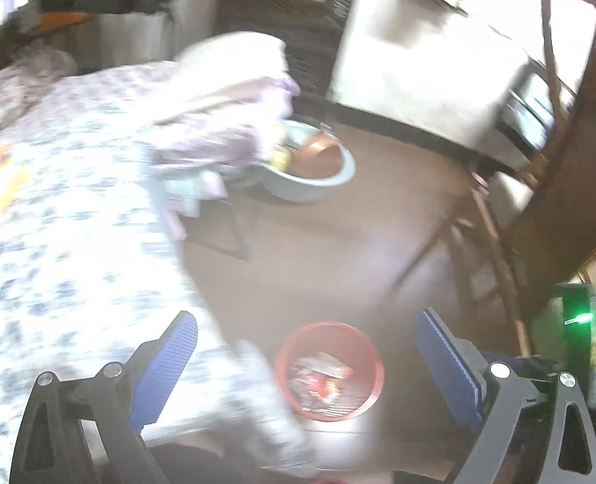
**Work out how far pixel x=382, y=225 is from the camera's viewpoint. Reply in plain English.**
Roughly 40.4 inches from the viewpoint.

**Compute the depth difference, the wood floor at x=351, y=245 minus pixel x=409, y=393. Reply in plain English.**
11.5 inches.

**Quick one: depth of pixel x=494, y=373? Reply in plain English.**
Estimated at 2.3 inches.

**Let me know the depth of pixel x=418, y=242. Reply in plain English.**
Its depth is about 39.8 inches.

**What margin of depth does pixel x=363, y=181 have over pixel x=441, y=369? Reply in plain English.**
My estimate is 43.2 inches.

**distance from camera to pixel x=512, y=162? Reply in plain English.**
The depth is 56.0 inches.

